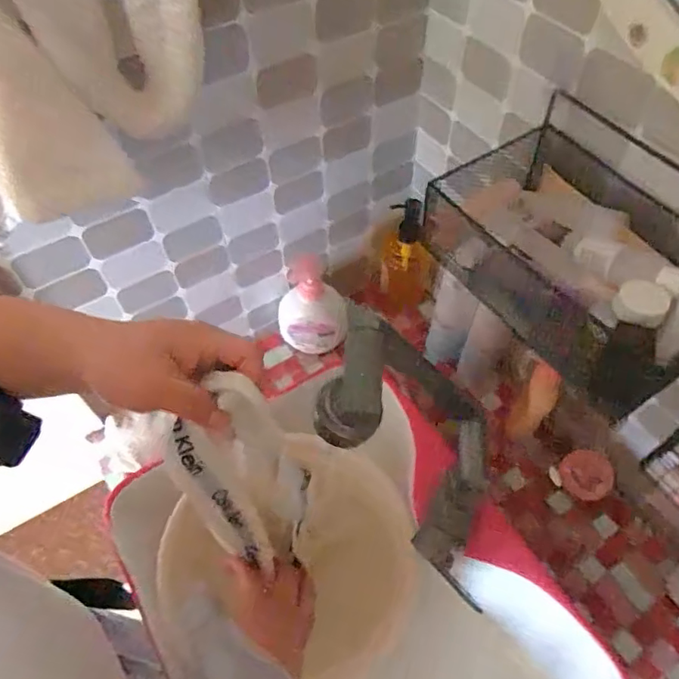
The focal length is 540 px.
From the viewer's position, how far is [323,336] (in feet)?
2.65

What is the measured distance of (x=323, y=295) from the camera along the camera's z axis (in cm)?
77.5

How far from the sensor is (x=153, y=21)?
16.23 inches

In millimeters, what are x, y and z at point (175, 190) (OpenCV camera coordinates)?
(-178, -162, 592)

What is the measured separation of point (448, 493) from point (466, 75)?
457 millimetres

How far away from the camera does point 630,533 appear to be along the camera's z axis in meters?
0.68

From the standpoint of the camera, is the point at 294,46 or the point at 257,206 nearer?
the point at 294,46

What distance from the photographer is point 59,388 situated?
36.0 cm

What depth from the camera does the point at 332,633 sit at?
1.889 feet

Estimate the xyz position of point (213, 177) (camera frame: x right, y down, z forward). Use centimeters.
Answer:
(-14.1, -18.2, 61.0)

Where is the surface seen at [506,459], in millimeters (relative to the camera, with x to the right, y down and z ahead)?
(235, 169, 767)

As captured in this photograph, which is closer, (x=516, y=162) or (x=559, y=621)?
(x=559, y=621)

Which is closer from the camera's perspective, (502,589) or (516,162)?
(502,589)

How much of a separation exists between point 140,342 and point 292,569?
0.921 ft

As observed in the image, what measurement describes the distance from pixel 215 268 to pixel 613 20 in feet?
1.65

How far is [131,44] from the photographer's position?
0.42 m

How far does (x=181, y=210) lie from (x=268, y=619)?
1.429 feet

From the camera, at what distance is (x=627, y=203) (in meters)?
0.50

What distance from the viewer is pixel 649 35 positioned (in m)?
0.41

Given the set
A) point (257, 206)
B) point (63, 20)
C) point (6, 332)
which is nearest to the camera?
point (6, 332)

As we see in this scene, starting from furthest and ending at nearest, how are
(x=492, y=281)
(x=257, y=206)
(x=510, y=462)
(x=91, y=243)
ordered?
(x=510, y=462)
(x=257, y=206)
(x=91, y=243)
(x=492, y=281)

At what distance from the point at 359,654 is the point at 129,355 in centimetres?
41.0

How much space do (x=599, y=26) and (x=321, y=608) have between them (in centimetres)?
61.3
